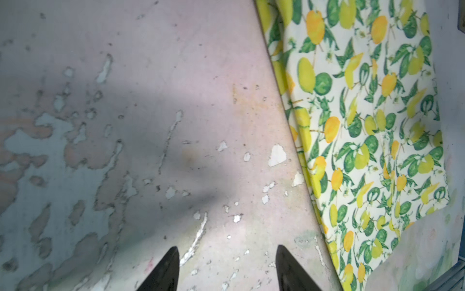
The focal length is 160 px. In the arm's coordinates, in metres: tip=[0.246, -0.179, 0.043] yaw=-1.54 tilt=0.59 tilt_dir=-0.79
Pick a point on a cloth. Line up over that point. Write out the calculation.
Cloth: pixel (349, 51)
Spot straight below the gripper: (211, 221)
Offset right in the picture ≈ 0.127 m
Offset up in the picture ≈ 0.132 m
Picture right, in the arm's axes = (cos(yaw), sin(yaw)) = (cos(-1.54), sin(-1.54)) = (0.031, -1.000)
Picture up, in the arm's axes = (-sin(yaw), cos(yaw)) = (1.000, 0.031)
Move = offset right × picture right + offset up × picture up = 0.127 × (0.031, -1.000) + 0.132 × (1.000, 0.031) = (0.136, -0.123) m
Target = tip + move = (0.246, -0.179) + (0.136, -0.123) = (0.382, -0.302) m
Distance to move = √(0.136² + (-0.123)²) = 0.183 m
Lined up before moving (within 0.02 m)? 0.183 ≥ 0.02, so no
